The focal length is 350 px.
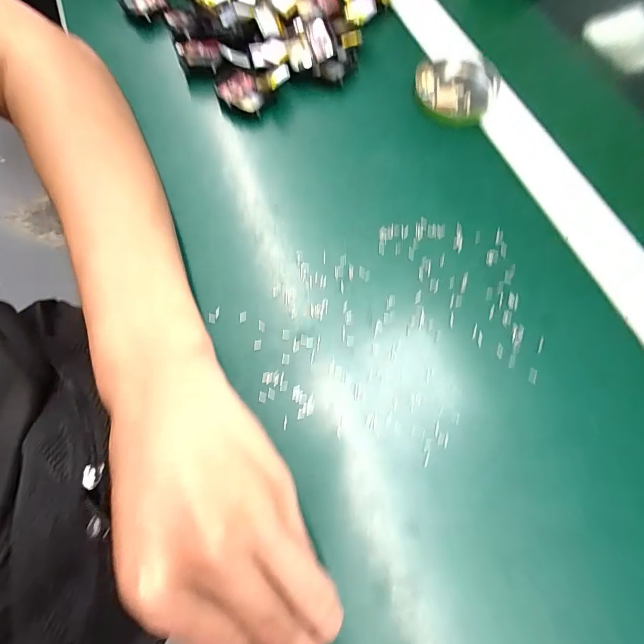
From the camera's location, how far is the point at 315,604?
13.6 centimetres

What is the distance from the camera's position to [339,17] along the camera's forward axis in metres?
0.30

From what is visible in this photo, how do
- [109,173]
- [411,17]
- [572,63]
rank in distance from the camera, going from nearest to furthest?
1. [109,173]
2. [411,17]
3. [572,63]

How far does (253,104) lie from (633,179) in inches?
85.18

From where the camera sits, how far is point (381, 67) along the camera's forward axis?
0.30 meters

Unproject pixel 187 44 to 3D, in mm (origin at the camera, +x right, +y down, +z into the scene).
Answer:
(-116, -239, 305)

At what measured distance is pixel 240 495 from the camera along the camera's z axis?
142 mm

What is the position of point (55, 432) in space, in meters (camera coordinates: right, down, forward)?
(-0.187, 0.078, 0.248)

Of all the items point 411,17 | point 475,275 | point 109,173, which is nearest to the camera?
point 109,173

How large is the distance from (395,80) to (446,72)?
0.04m

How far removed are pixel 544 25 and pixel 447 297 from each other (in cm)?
143.3

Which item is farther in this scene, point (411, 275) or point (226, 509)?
point (411, 275)

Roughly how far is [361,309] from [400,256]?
4.9 cm

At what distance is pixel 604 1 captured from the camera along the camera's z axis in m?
1.16

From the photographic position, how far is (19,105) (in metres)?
0.20

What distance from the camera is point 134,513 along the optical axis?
0.13 meters

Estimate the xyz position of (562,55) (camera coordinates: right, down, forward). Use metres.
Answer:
(0.858, -0.950, 1.260)

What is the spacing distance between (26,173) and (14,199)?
9.0 cm

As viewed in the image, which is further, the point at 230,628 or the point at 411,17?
the point at 411,17

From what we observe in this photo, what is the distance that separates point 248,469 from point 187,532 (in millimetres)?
31

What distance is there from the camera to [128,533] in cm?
12.8

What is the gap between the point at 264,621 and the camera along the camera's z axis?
13.7 centimetres

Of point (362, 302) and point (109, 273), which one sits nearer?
point (109, 273)
